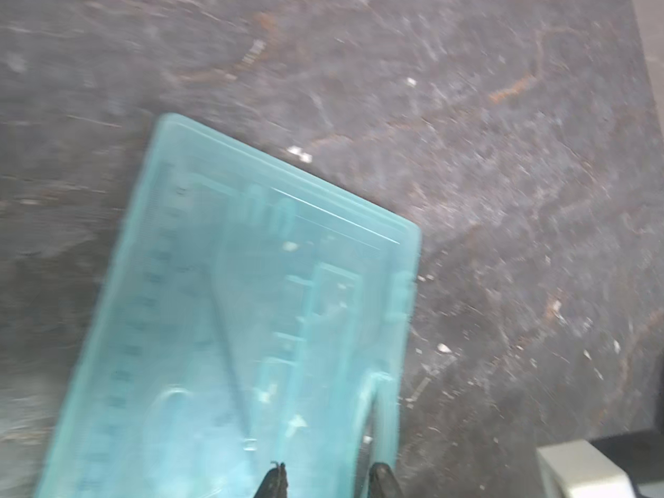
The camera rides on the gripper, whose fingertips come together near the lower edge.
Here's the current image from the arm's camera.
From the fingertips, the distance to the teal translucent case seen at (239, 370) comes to 9.5 cm.
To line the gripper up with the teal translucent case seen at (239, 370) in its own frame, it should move 4.4 cm left and 2.5 cm down.
